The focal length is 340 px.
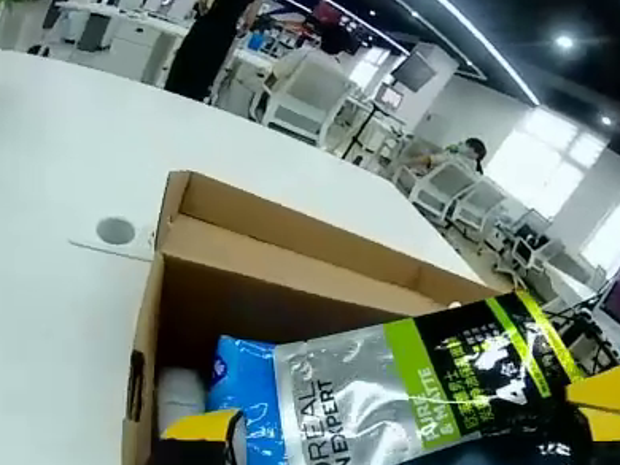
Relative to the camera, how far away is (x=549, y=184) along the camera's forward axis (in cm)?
401.3

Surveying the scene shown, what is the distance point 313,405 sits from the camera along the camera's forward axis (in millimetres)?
150

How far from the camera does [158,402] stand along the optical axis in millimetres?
150

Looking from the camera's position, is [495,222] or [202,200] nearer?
[202,200]

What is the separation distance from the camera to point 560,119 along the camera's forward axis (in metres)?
4.02

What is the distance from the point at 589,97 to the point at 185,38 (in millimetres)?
4668

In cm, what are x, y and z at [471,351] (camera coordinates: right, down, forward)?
(8.2, 6.2, 15.2)

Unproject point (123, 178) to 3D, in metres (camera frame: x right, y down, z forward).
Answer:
(-0.229, -0.068, 0.355)

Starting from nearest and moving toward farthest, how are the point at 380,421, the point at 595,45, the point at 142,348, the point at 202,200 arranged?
1. the point at 142,348
2. the point at 380,421
3. the point at 202,200
4. the point at 595,45

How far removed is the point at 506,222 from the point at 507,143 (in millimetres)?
1676

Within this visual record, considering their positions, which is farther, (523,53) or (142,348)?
(523,53)

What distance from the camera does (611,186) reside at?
319.7cm

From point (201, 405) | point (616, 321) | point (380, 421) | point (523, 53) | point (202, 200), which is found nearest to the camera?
point (380, 421)

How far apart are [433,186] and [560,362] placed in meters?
2.79

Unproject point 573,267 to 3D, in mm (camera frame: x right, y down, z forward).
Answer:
(3268, 380, 3258)

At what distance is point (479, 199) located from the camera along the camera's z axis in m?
3.09

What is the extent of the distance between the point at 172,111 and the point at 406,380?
66.3cm

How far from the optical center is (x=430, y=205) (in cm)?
281.8

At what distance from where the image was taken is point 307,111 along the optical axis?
2245 millimetres

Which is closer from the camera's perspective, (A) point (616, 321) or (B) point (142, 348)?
(B) point (142, 348)

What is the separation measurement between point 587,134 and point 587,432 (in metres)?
5.57

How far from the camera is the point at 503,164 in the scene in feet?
15.41

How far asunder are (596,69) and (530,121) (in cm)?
204.7
